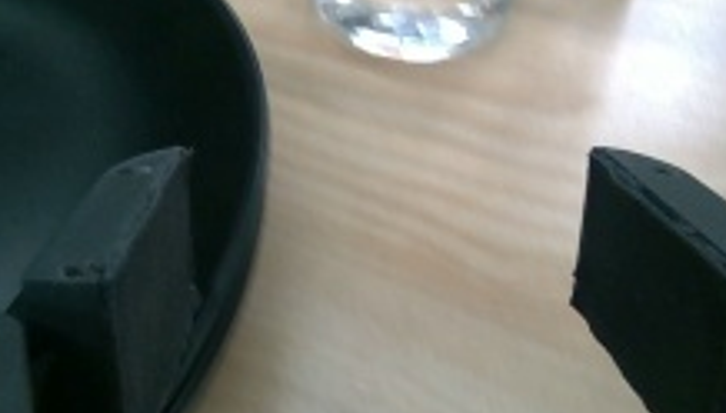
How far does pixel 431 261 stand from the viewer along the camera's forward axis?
0.164 metres

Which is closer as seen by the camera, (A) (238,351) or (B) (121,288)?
(B) (121,288)

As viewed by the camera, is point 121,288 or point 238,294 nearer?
point 121,288

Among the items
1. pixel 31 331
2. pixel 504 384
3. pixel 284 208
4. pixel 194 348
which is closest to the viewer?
pixel 31 331

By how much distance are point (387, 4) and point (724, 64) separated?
0.104m

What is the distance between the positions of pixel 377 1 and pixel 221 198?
96 mm

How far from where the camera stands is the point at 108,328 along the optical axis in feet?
0.215

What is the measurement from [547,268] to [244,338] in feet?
0.224

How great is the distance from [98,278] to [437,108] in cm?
14.5

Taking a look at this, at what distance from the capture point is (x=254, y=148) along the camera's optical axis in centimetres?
12.9

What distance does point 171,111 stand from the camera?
0.519 feet

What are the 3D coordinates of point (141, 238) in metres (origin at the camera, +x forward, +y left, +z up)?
(0.073, 0.023, -0.003)

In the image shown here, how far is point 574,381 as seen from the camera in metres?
0.146

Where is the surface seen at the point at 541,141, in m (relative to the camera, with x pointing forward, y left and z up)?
(0.192, -0.047, 0.017)

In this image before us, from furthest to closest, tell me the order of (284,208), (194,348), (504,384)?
(284,208) > (504,384) > (194,348)

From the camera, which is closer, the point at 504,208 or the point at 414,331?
the point at 414,331

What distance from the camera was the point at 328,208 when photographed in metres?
0.173

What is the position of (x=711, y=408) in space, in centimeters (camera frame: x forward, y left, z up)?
(7.6, -3.5, -2.0)

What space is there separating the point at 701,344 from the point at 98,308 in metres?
0.060

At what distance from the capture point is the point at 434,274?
16.2cm

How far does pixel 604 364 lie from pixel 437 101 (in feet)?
0.277

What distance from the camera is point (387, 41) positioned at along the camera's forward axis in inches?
8.21

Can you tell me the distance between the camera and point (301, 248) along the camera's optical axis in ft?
0.538
